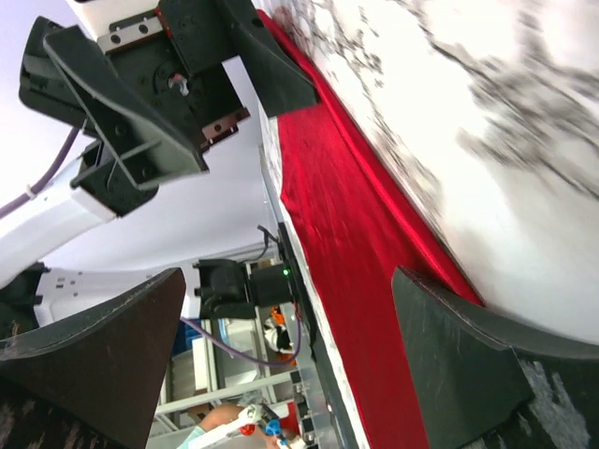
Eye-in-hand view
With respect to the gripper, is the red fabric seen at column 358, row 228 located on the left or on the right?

right

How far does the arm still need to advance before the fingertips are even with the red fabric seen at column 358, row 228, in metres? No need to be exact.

about 0.05 meters

